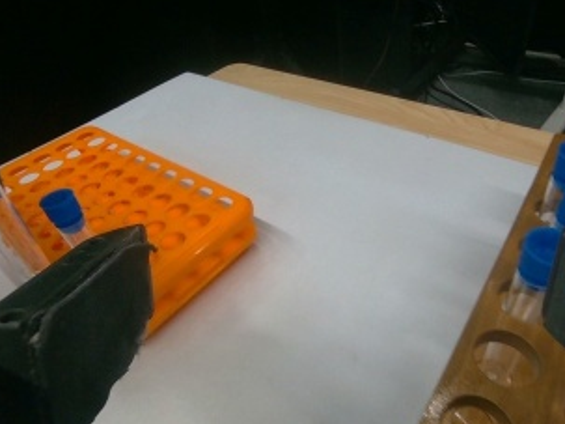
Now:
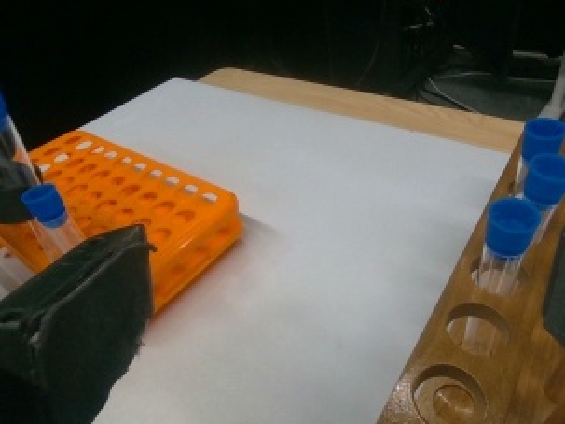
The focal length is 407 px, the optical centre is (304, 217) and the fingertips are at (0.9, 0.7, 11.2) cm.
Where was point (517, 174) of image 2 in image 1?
[546, 194]
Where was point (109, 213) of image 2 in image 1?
[122, 215]
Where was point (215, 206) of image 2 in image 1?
[230, 210]
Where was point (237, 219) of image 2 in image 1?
[252, 224]
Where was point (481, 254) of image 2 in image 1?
[510, 280]
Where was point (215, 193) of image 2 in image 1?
[230, 196]
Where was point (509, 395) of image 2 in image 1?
out of view
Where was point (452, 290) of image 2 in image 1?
[479, 315]
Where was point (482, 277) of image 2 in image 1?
[510, 304]
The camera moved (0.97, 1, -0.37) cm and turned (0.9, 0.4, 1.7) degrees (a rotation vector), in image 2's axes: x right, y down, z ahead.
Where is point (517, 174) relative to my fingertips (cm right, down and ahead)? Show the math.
In image 1: (546, 194)
Lens distortion: small
With the camera's turn undone = (546, 194) rotated by (-0.9, -0.4, -1.7) degrees = (541, 193)
Shift in x = 541 - 517 = 24 px
Pixels from centre = 541 - 304 = 237 px
Depth = (focal length * move right - pixels from centre * move ahead) / shift = (407 * 0.97 - 237 * (-0.37)) / 24 = (394.79 - (-87.69)) / 24 = 482.48 / 24 = 20.1 cm
Right of the camera = (x - centre x) * depth / focal length = (517 - 304) * 20.1 / 407 = 10.5 cm
Down from the camera = (y - centre y) * depth / focal length = (174 - 217) * 20.1 / 407 = -2.1 cm
From the fingertips = (right, down, depth) - fingertips = (10.5, -2.1, 20.1) - (0.9, 0.7, 11.2) = (9.6, -2.8, 8.9) cm
Is that point where the fingertips would close? no
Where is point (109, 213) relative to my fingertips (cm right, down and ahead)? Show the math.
In image 1: (122, 215)
Lens distortion: small
With the camera's turn undone = (122, 215) rotated by (-0.9, -0.4, -1.7) degrees = (119, 227)
Shift in y = 227 - 213 = 14 px
Pixels from centre = 227 - 217 = 10 px
Depth = (focal length * move down - pixels from centre * move ahead) / shift = (407 * 1 - 10 * (-0.37)) / 14 = (407 - (-3.7)) / 14 = 410.7 / 14 = 29.3 cm
Right of the camera = (x - centre x) * depth / focal length = (109 - 304) * 29.3 / 407 = -14.0 cm
Down from the camera = (y - centre y) * depth / focal length = (213 - 217) * 29.3 / 407 = -0.3 cm
From the fingertips = (right, down, depth) - fingertips = (-14.0, -0.3, 29.3) - (0.9, 0.7, 11.2) = (-14.9, -1.0, 18.1) cm
Is that point where the fingertips would close? no
